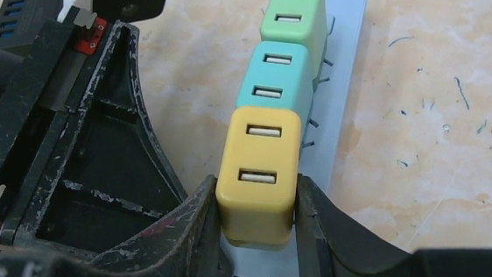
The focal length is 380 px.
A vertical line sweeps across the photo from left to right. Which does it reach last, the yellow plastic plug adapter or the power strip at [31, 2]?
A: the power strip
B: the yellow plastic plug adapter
B
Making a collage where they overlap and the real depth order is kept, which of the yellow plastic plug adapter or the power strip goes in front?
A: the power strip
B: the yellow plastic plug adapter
B
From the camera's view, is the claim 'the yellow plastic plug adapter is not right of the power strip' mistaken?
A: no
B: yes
B
